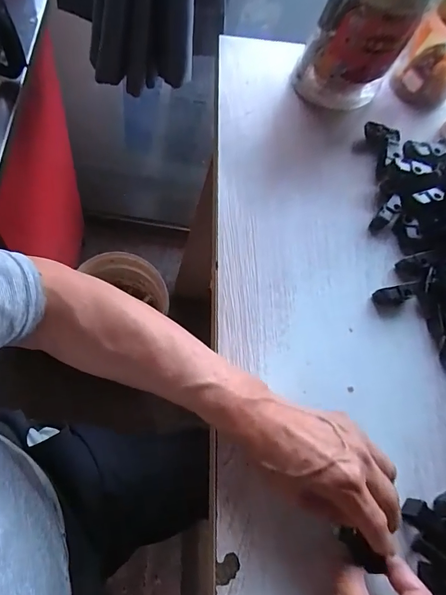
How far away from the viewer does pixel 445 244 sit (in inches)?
18.77

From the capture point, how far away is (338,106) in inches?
22.25

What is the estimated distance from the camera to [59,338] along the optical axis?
12.44 inches

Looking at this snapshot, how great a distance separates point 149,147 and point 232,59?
703 millimetres

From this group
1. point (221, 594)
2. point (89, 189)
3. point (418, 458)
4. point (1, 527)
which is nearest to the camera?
point (1, 527)

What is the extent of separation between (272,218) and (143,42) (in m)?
0.385

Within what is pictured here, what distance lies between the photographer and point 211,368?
12.75 inches

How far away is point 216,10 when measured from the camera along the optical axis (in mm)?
615

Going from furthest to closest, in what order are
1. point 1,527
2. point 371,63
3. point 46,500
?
point 371,63 → point 46,500 → point 1,527

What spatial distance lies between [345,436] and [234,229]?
252 millimetres

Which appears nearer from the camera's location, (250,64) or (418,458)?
(418,458)

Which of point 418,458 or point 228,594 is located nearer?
point 228,594

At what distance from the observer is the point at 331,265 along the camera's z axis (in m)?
0.472

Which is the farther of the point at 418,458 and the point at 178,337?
the point at 418,458

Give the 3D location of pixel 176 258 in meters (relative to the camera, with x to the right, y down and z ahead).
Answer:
(-0.175, -0.111, 1.269)

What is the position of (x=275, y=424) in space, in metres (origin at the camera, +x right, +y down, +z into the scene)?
(0.039, 0.110, 0.309)

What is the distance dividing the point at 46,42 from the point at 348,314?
0.677 meters

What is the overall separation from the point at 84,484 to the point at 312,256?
1.367 feet

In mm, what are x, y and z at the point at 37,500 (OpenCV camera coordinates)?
(-188, 208, 323)

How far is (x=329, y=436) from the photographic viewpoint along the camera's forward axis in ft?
1.011

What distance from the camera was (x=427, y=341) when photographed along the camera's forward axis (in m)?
0.446

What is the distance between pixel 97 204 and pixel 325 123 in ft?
2.676

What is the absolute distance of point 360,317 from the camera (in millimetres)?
442
